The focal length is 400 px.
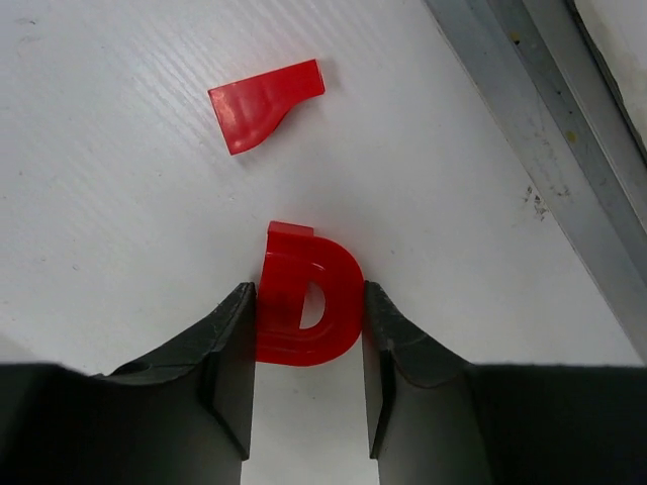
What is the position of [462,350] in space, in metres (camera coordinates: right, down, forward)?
(0.057, 0.042, 0.164)

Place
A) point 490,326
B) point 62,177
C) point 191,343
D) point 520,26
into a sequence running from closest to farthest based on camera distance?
point 191,343
point 520,26
point 62,177
point 490,326

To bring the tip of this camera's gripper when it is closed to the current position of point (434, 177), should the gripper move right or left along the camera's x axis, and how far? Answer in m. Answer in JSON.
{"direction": "right", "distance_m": 0.043}

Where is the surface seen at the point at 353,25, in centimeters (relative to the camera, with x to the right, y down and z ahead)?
(0.8, -6.6, 11.7)

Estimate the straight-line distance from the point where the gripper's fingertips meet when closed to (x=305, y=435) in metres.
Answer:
0.081

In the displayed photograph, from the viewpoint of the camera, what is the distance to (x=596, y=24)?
113 mm

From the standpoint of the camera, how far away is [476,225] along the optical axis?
142mm

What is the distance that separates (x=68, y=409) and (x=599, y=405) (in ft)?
0.141

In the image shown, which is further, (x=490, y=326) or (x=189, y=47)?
(x=490, y=326)

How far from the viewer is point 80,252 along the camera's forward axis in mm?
148

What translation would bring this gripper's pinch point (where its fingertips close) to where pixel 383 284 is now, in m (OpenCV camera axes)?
(0.028, -0.002, 0.002)

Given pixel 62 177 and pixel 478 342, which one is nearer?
pixel 62 177

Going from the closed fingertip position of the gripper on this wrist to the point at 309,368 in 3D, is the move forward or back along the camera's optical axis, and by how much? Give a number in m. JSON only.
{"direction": "forward", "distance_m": 0.020}

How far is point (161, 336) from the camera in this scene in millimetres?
163

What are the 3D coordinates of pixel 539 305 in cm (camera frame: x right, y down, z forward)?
(8.4, 2.3, 15.5)

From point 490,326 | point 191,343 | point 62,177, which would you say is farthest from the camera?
point 490,326

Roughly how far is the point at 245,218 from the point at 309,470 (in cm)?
13.4

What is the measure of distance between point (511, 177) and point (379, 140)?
0.047 meters

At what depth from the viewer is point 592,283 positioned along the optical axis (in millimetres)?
151

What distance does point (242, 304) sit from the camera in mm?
118

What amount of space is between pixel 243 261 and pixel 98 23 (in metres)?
0.087

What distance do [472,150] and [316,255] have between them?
6.2cm

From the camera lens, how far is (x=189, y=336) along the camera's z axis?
0.092 m

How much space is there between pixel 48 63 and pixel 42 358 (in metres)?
0.121

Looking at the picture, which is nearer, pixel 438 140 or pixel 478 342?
pixel 438 140

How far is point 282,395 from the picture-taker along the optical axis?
17.5 cm

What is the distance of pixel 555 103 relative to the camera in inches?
4.93
